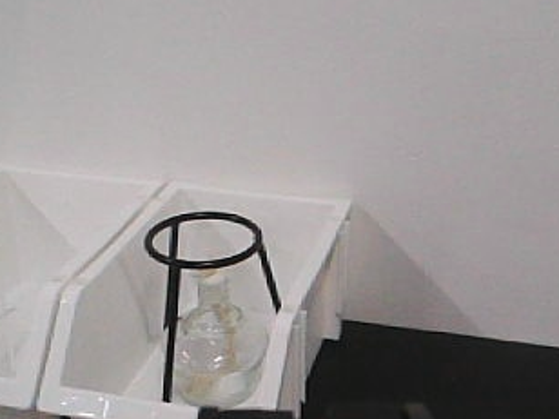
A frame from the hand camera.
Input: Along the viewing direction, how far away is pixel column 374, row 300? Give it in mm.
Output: ~753 millimeters.
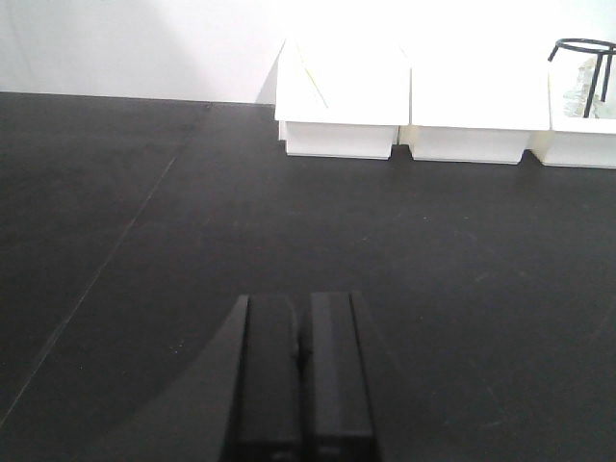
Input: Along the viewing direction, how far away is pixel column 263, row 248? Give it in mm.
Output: ~419 millimeters.
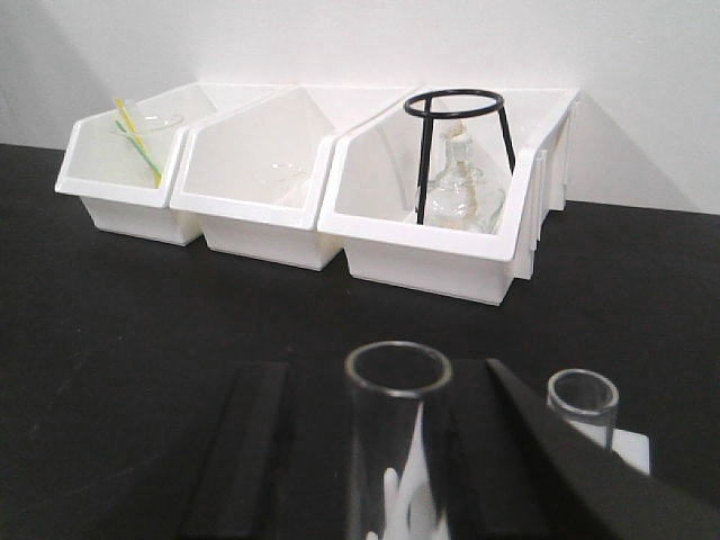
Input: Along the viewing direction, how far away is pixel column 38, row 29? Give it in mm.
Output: ~828 millimeters.
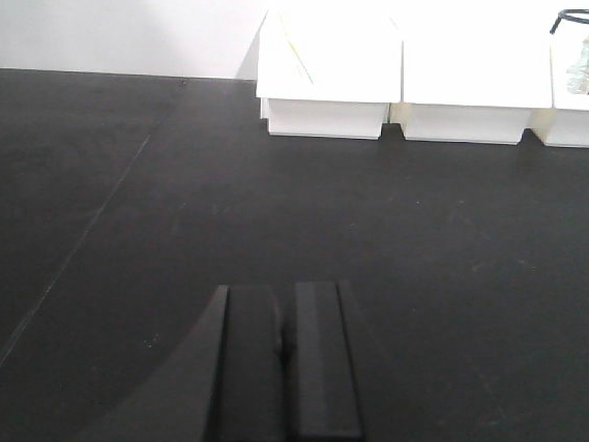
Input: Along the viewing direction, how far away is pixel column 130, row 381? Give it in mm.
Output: ~295 millimeters.
